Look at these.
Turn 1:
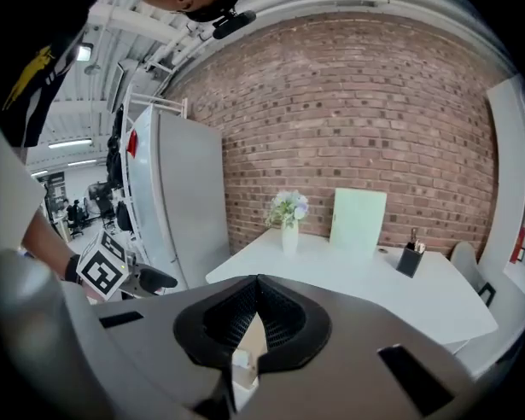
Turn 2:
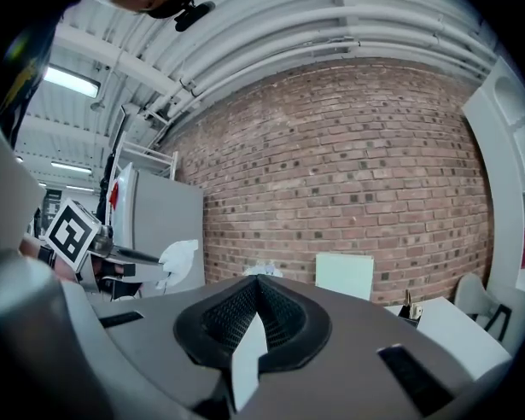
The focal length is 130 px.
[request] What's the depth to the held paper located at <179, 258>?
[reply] 19.4 centimeters
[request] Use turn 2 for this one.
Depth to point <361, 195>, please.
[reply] 57.0 centimeters
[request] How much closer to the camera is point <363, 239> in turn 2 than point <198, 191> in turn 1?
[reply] 22.2 centimeters
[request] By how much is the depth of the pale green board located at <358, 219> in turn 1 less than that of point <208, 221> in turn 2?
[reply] 44.2 centimeters
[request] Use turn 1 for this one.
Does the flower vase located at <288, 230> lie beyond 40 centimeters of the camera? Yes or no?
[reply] yes
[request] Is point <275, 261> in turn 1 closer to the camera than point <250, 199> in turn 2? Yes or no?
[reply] yes
